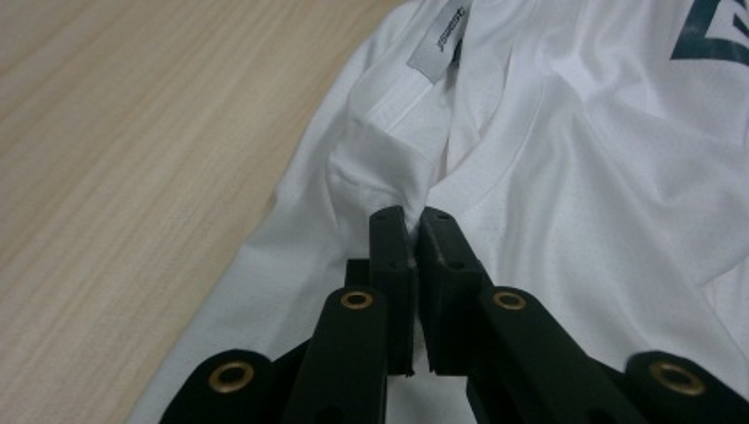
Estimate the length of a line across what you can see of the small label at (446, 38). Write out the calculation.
True size ≈ 1.5 cm
Edge pixels: (429, 27), (458, 45)
Size in pixels = √((458 - 429)² + (45 - 27)²) = 34 px
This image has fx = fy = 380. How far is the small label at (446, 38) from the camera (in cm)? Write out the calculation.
Distance = focal length × true size / size in pixels = 380 × 1.5 / 34 = 16.8 cm
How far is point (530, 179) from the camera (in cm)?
15.4
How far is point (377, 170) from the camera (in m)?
0.129
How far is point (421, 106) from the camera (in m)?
0.160
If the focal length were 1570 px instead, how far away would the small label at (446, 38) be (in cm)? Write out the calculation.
Distance = focal length × true size / size in pixels = 1570 × 1.5 / 34 = 69.3 cm
